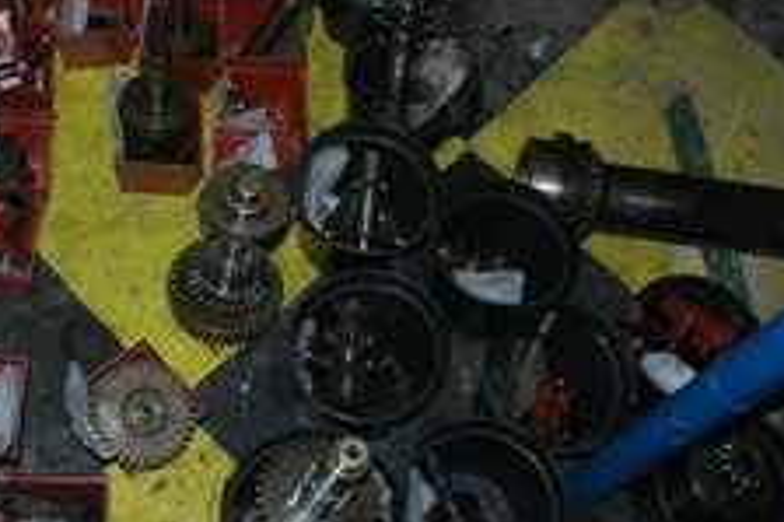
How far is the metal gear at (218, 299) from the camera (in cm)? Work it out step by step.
Opposite edges: (166, 292), (284, 292)
Real size ≈ 16.2 cm
Size in pixels = 284 - 166 = 118 px
Focal length ≈ 1050 px
Depth = focal length * real size / size in pixels = 1050 * 16.2 / 118 = 144.2 cm
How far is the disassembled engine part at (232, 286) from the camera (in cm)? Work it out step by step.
Opposite edges: (166, 292), (284, 292)
Real size ≈ 16.2 cm
Size in pixels = 284 - 166 = 118 px
Depth = focal length * real size / size in pixels = 1050 * 16.2 / 118 = 144.2 cm
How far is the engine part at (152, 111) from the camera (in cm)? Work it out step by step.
Opposite edges: (157, 57), (157, 163)
Real size ≈ 14.7 cm
Size in pixels = 163 - 57 = 106 px
Depth = focal length * real size / size in pixels = 1050 * 14.7 / 106 = 145.6 cm
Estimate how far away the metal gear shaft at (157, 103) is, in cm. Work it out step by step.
Opposite edges: (157, 56), (157, 163)
Real size ≈ 14.8 cm
Size in pixels = 163 - 56 = 107 px
Depth = focal length * real size / size in pixels = 1050 * 14.8 / 107 = 145.2 cm
